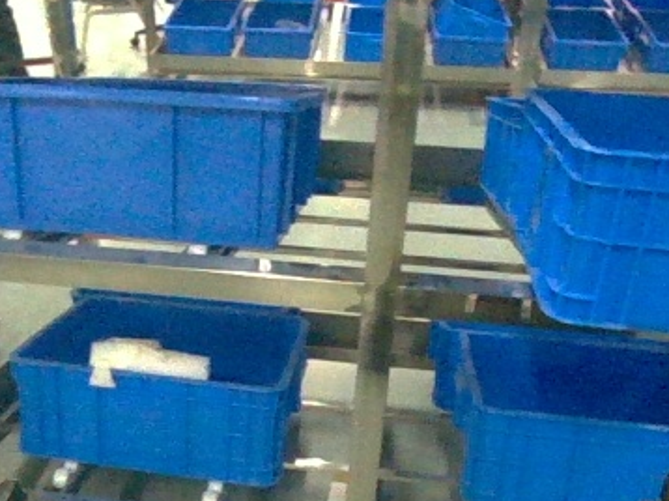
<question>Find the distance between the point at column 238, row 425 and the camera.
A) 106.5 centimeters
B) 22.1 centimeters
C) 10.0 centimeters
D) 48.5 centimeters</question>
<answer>A</answer>
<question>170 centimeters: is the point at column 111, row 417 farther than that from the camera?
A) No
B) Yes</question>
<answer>A</answer>
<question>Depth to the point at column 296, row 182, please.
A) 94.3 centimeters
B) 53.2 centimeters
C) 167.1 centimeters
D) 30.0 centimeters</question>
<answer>A</answer>
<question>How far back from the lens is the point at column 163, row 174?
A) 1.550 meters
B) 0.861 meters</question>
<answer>B</answer>
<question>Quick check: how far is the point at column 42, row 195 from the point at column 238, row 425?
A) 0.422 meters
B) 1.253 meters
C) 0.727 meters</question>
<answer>A</answer>
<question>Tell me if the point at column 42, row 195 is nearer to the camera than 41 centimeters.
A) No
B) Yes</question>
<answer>A</answer>
